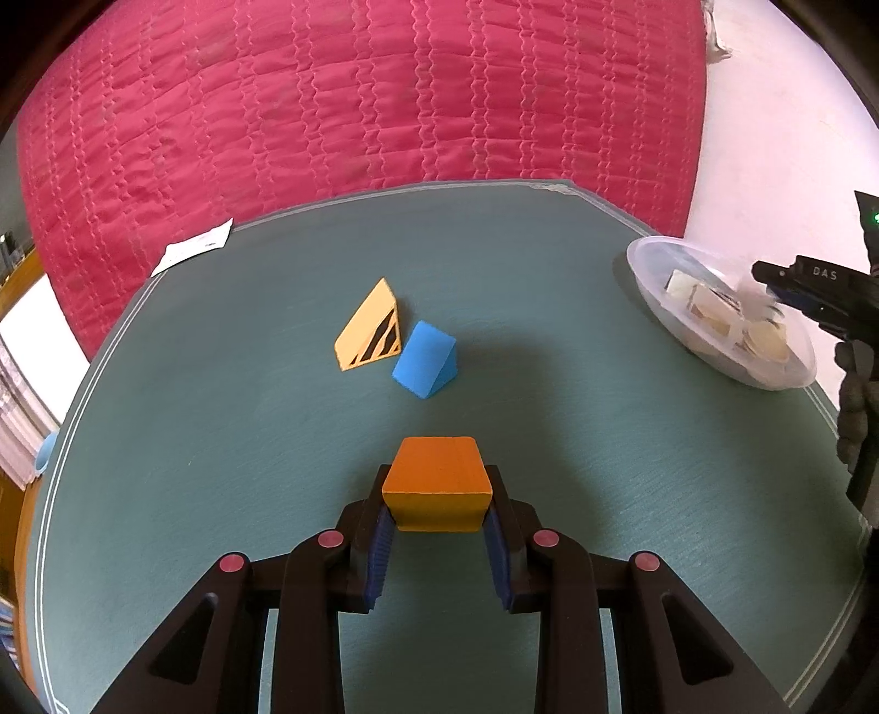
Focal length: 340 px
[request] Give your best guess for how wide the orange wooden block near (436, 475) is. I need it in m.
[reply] 0.033 m.
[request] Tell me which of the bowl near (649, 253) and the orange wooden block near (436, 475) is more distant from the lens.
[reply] The bowl.
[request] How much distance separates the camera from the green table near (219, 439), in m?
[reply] 0.174 m.
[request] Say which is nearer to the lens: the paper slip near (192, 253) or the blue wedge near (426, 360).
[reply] The blue wedge.
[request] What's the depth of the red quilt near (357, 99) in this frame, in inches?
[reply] 15.8 in.
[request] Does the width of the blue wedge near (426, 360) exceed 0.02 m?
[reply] Yes.
